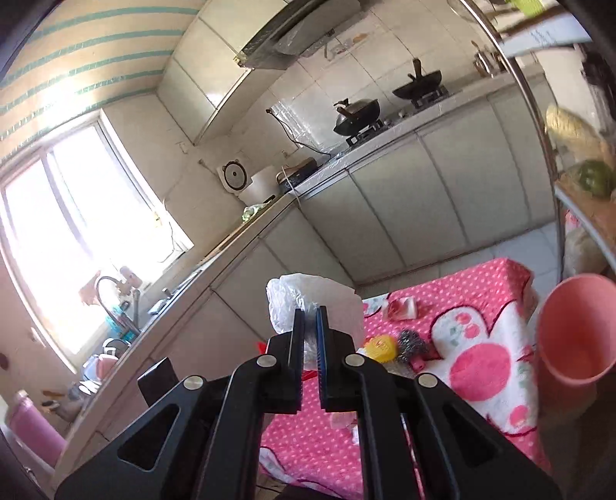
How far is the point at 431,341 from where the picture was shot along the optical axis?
387mm

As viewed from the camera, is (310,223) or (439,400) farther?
(310,223)

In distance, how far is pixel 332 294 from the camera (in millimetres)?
137

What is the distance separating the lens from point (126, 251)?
1.085 meters

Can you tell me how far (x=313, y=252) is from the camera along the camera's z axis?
1350 millimetres

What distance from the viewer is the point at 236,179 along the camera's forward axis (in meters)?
1.719

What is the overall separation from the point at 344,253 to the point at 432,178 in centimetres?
69.8

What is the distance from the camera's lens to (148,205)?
49.64 inches

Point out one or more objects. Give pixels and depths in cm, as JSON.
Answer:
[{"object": "steel scourer", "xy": [412, 344], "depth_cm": 36.5}, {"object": "crumpled white plastic bag", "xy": [292, 303], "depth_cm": 13.4}]

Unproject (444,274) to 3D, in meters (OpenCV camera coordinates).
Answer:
(0.730, 0.110, 1.133)

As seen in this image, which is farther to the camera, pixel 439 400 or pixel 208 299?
pixel 208 299

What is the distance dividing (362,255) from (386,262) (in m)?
0.152

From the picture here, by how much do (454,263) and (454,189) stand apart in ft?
1.383

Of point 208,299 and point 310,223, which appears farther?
point 310,223

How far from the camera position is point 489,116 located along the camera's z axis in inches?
25.73

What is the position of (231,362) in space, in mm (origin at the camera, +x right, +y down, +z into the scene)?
(-294, 411, 801)

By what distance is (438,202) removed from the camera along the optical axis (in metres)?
1.009

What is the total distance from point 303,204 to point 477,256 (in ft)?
3.342
